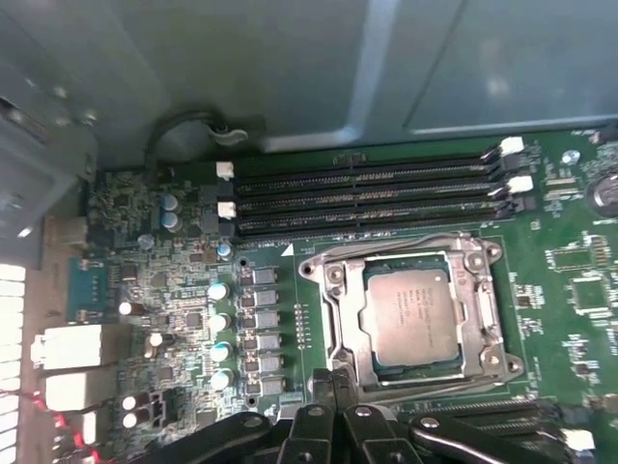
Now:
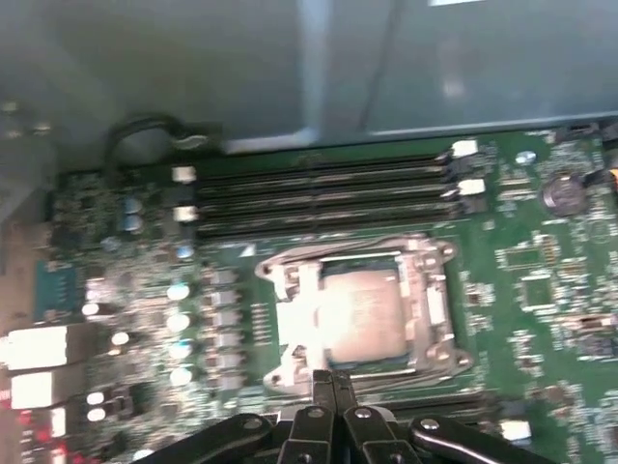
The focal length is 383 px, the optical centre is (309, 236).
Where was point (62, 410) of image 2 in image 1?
[93, 415]
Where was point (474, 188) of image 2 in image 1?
[523, 186]
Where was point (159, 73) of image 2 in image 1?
[215, 59]
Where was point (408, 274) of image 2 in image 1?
[455, 274]
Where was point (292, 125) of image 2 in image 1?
[335, 122]
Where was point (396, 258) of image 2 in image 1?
[442, 258]
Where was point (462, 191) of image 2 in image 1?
[510, 189]
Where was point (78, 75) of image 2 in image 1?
[134, 59]
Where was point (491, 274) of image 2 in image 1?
[540, 275]
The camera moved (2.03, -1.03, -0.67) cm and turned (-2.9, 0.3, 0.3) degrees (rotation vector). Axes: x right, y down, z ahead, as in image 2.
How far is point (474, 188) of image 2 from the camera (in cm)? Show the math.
In image 1: (523, 186)
Lens distortion: small
With the camera's turn undone = (523, 186) rotated by (2.9, -0.3, -0.3) degrees = (522, 165)
Parallax in x = 522 - 474 = 48 px
Pixels from centre = 522 - 309 = 213 px
Depth = (focal length * move right - pixels from centre * move ahead) / parallax = (383 * 2.03 - 213 * (-0.67)) / 48 = (777.49 - (-142.71)) / 48 = 920.2 / 48 = 19.2 cm
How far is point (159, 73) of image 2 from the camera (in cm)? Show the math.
In image 1: (215, 59)
Lens distortion: small
With the camera's turn undone = (215, 59) rotated by (2.9, -0.3, -0.3) degrees = (209, 35)
Parallax in x = 209 - 159 = 50 px
Pixels from centre = 209 - 309 = -100 px
Depth = (focal length * move right - pixels from centre * move ahead) / parallax = (383 * 2.03 - (-100) * (-0.67)) / 50 = (777.49 - 67) / 50 = 710.49 / 50 = 14.2 cm
